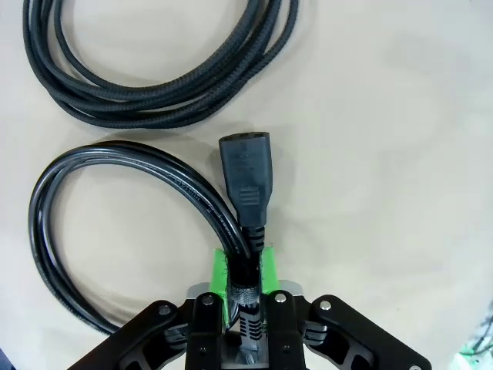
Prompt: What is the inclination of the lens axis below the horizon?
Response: 71°.

